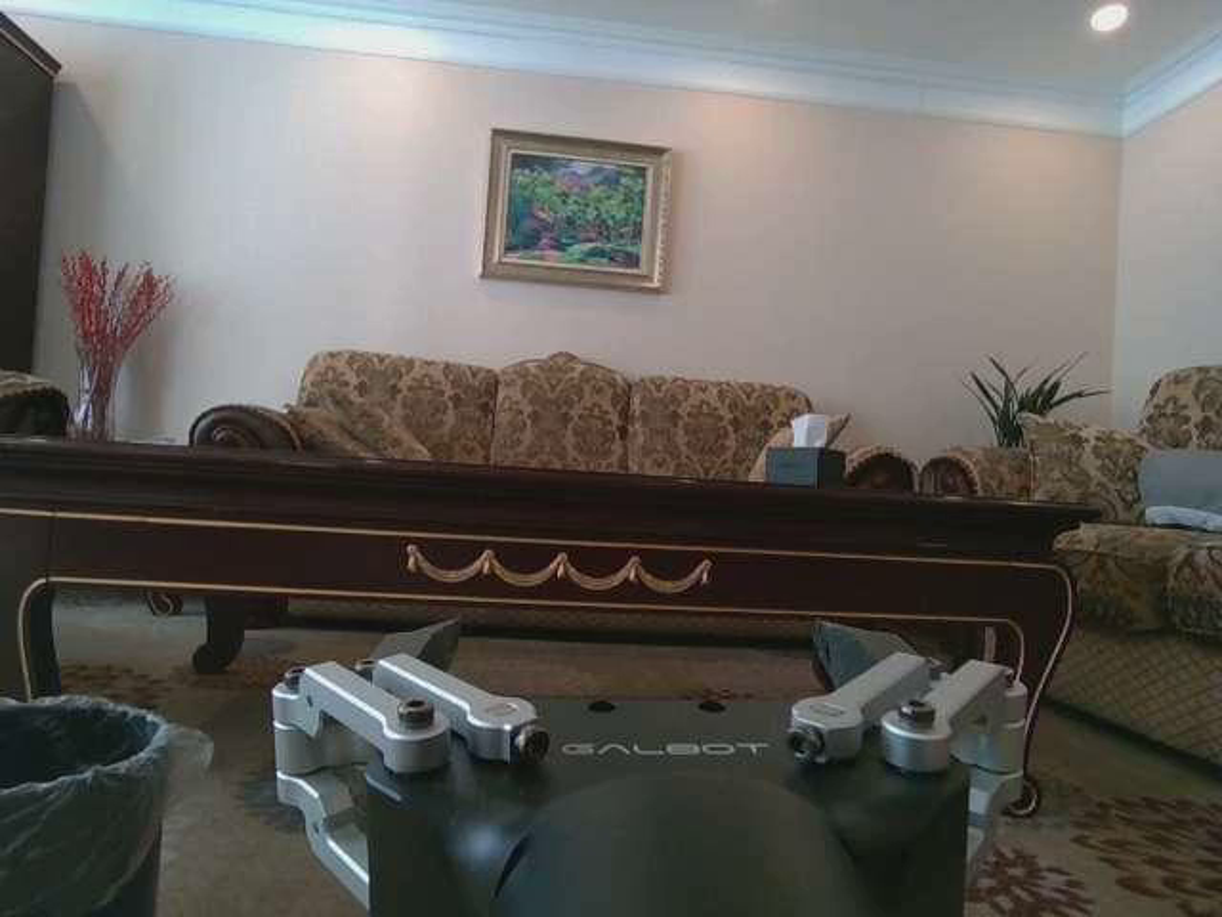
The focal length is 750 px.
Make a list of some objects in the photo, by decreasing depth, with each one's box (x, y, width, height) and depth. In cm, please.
framed painting: [481, 130, 189, 162], 325.3 cm
green potted plant: [964, 353, 143, 94], 319.5 cm
patterned cushion: [628, 376, 183, 104], 293.6 cm
red branch bouquet: [61, 252, 113, 187], 293.4 cm
brown floral sofa: [189, 352, 727, 284], 292.7 cm
patterned cushion: [491, 353, 139, 119], 292.6 cm
patterned cushion: [298, 352, 198, 112], 287.3 cm
glass vase: [73, 361, 43, 80], 285.7 cm
patterned cushion: [284, 405, 148, 55], 235.4 cm
patterned cushion: [1020, 415, 129, 108], 198.1 cm
gray cushion: [1138, 449, 84, 78], 178.9 cm
patterned cushion: [1054, 523, 147, 109], 152.4 cm
brown floral sofa: [920, 367, 302, 397], 151.5 cm
tissue box: [766, 447, 80, 40], 147.9 cm
patterned carpet: [55, 594, 1167, 323], 116.7 cm
black trash can: [0, 697, 210, 220], 52.5 cm

